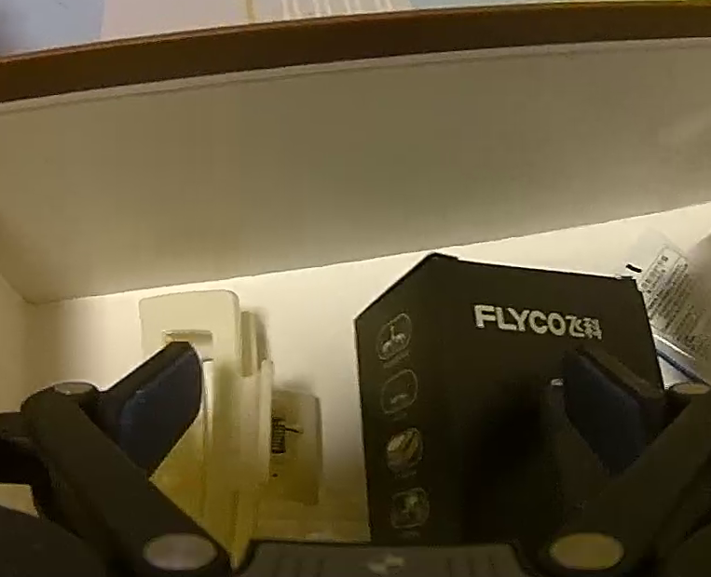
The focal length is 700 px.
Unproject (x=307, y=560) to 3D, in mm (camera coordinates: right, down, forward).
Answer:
(-5, 27, 64)

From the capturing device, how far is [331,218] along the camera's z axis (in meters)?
0.214

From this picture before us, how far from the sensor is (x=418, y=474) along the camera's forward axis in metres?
0.162

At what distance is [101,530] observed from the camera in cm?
7.1

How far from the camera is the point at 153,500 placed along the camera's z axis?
74 mm

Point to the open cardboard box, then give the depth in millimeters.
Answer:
(390, 140), 181 millimeters

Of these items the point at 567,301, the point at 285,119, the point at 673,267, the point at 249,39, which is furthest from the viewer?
the point at 673,267

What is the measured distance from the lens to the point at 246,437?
0.622 feet

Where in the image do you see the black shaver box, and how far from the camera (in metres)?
(484, 391), 0.163 metres

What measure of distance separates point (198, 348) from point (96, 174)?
6.0cm

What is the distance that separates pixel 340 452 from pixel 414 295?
70 mm

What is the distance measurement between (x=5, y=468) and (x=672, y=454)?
92 millimetres

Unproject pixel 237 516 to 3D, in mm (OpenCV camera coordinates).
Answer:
(-32, 63, 181)

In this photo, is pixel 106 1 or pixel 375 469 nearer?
pixel 375 469

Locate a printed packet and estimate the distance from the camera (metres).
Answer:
[670, 279], 0.247 metres

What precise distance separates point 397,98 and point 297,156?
0.032 meters

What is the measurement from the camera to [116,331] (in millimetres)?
230

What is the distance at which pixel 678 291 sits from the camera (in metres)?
0.244

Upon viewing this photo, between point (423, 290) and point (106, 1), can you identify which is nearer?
point (423, 290)

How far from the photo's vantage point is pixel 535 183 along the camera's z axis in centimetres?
21.8
